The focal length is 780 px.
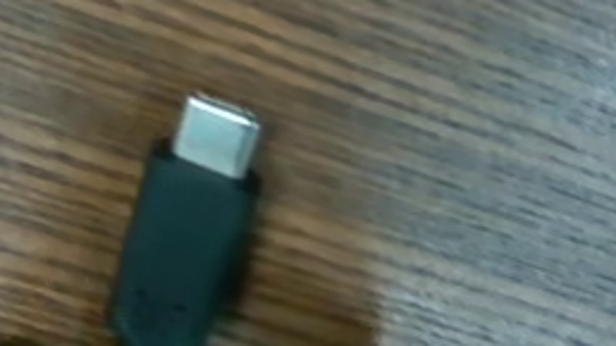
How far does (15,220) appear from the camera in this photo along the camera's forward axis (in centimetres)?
8.6

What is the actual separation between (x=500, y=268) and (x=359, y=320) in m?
0.018

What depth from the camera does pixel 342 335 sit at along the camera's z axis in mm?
100

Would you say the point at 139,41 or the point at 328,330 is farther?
the point at 328,330

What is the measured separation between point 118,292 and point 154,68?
27 millimetres

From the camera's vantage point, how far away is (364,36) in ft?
0.274

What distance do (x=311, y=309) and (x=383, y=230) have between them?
0.044 feet

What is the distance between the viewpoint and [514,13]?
0.085 metres

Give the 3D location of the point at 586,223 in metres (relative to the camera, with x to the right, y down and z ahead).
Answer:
(0.033, 0.006, 0.099)

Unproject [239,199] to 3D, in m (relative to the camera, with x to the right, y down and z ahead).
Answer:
(-0.008, 0.003, 0.085)

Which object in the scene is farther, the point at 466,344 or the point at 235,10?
the point at 466,344

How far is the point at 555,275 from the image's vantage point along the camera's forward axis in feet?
0.334

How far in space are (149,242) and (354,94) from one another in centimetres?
2.8

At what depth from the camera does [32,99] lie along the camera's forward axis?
3.14 inches

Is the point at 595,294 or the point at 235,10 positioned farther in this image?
the point at 595,294

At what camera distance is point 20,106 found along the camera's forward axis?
8.0 centimetres

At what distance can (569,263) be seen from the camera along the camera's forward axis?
0.101 m

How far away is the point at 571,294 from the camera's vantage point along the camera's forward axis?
0.103 meters

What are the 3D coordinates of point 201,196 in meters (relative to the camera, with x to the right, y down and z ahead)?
(-0.012, 0.003, 0.084)

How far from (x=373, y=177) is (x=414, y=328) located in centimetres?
2.2
